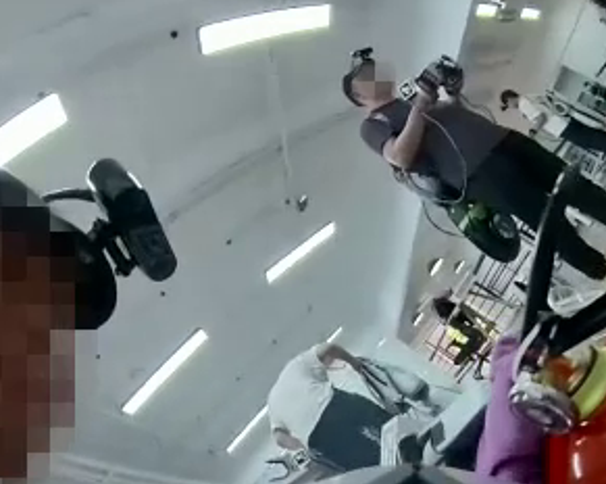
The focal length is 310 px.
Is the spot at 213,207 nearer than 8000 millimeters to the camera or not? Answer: yes
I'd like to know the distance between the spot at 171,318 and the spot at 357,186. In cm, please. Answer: 318.1 centimeters
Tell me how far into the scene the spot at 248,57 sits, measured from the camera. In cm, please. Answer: 298.7 centimeters
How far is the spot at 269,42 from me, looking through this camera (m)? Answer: 2.999 meters
